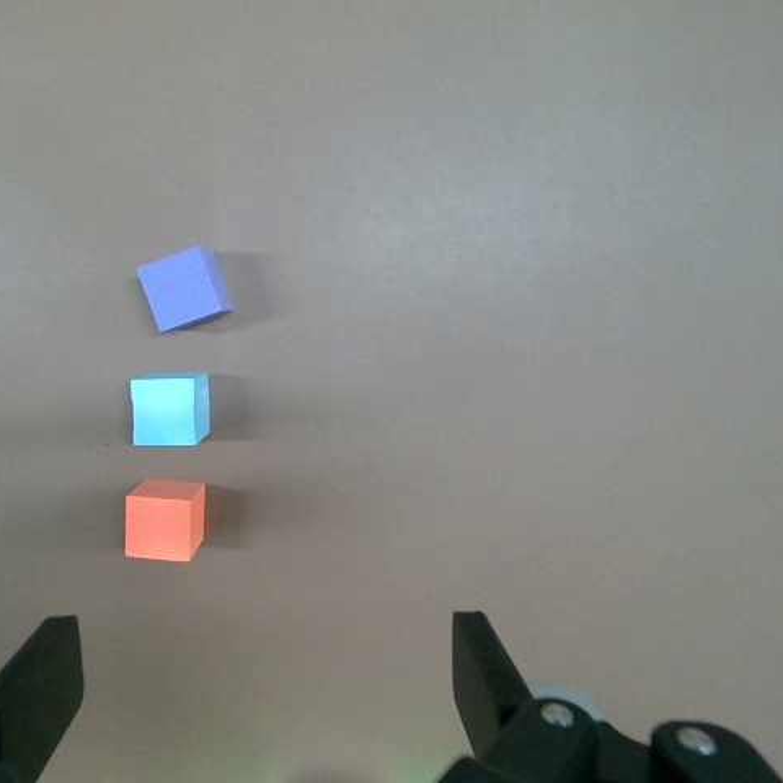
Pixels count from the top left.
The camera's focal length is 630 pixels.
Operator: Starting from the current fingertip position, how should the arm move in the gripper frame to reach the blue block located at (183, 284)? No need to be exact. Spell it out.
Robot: ten centimetres left, eleven centimetres up, forty centimetres forward
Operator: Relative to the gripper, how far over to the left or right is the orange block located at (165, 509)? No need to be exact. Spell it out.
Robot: twelve centimetres left
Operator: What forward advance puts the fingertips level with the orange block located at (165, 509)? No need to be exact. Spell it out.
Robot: forty-two centimetres
